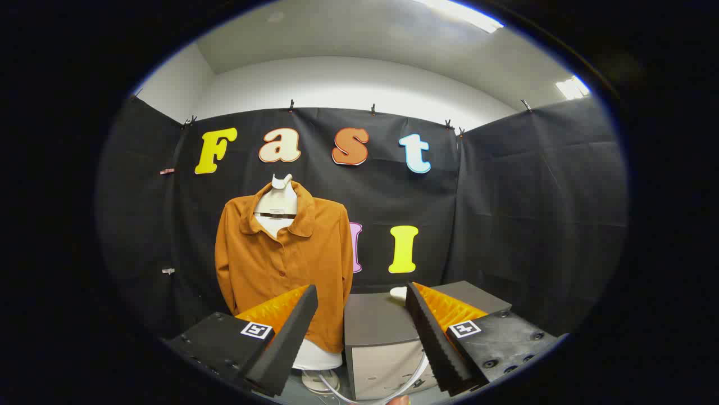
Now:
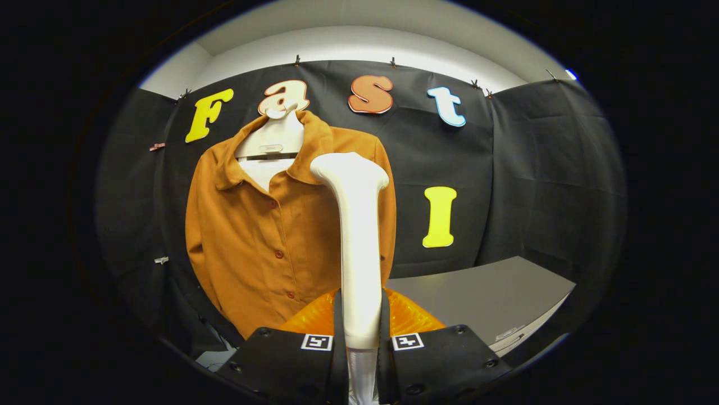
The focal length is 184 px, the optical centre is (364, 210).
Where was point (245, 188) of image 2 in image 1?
[261, 234]
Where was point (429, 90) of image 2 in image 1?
[401, 139]
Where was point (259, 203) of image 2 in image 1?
[270, 244]
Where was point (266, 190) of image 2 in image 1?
[275, 237]
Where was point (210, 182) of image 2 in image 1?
[235, 227]
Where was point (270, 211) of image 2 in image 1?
[277, 249]
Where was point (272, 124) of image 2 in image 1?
[275, 192]
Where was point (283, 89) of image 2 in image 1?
[279, 136]
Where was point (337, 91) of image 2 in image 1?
[323, 142]
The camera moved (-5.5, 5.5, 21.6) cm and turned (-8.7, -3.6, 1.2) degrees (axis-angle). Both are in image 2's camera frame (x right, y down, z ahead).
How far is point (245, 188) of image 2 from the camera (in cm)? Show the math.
Match in image 1: (261, 234)
Lens distortion: too large to triangulate
Estimated depth ~ 26.3 cm
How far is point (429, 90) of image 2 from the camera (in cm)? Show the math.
Match in image 1: (401, 139)
Lens distortion: too large to triangulate
Estimated depth ~ 68.1 cm
